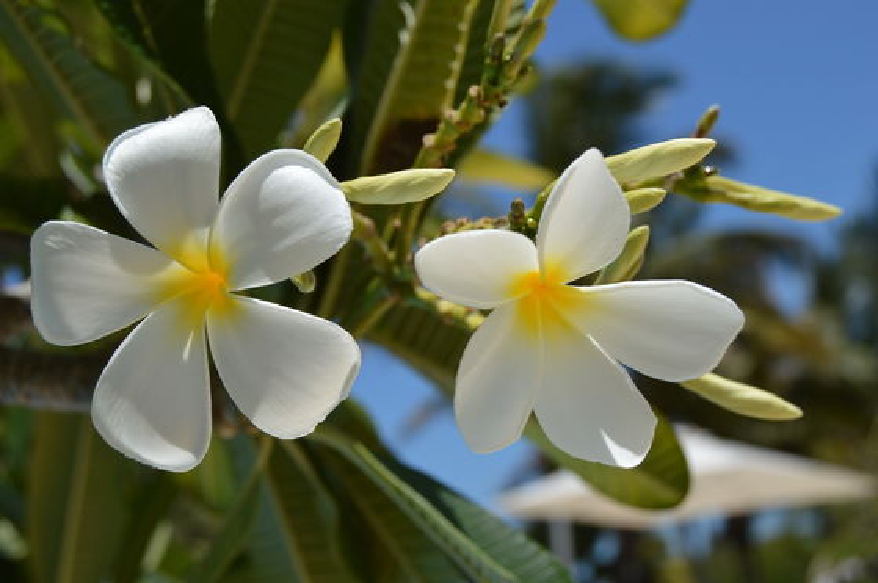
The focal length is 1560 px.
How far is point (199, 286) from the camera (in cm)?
35.0
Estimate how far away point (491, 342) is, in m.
0.340
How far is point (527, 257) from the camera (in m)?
0.341
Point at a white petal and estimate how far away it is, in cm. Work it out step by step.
Position in the image: (660, 326)
Opposite edges: (566, 314), (734, 336)
Apparent size = √((734 - 566)² + (336 - 314)²) = 169 px
Real size ≈ 3.7 cm
Depth = focal length · real size / apparent size = 1560 · 3.7 / 169 = 34.2 cm
